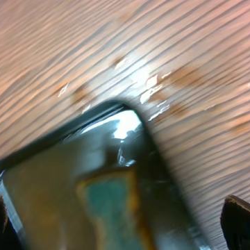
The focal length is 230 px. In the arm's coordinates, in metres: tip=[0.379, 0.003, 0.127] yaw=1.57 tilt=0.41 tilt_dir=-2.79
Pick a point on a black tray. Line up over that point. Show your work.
Black tray: at (39, 176)
Spot straight below the gripper: (132, 153)
Offset right in the image ≈ -0.100 m
Offset up in the image ≈ -0.029 m
Image right, in the arm's axes = (cos(yaw), sin(yaw)) = (cos(1.57), sin(1.57)) = (0.001, 1.000)
Image up, in the arm's axes = (-sin(yaw), cos(yaw)) = (-1.000, 0.001)
Move = offset right * image right + offset up * image up = -0.100 * (0.001, 1.000) + (-0.029) * (-1.000, 0.001) = (0.029, -0.100) m
Target = tip + move = (0.379, 0.003) + (0.029, -0.100) = (0.408, -0.097) m
Distance to move = sqrt(0.029^2 + (-0.100)^2) = 0.104 m
Lined up already (within 0.02 m)? 0.104 >= 0.02, so no
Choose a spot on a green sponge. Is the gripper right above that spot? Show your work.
Green sponge: at (114, 202)
Spot straight below the gripper: (132, 153)
Offset right in the image ≈ -0.018 m
Offset up in the image ≈ -0.051 m
Image right, in the arm's axes = (cos(yaw), sin(yaw)) = (cos(1.57), sin(1.57)) = (0.001, 1.000)
Image up, in the arm's axes = (-sin(yaw), cos(yaw)) = (-1.000, 0.001)
Move = offset right * image right + offset up * image up = -0.018 * (0.001, 1.000) + (-0.051) * (-1.000, 0.001) = (0.051, -0.018) m
Target = tip + move = (0.379, 0.003) + (0.051, -0.018) = (0.430, -0.015) m
Distance to move = sqrt(0.051^2 + (-0.018)^2) = 0.054 m
Lined up (within 0.02 m)? 0.054 >= 0.02, so no
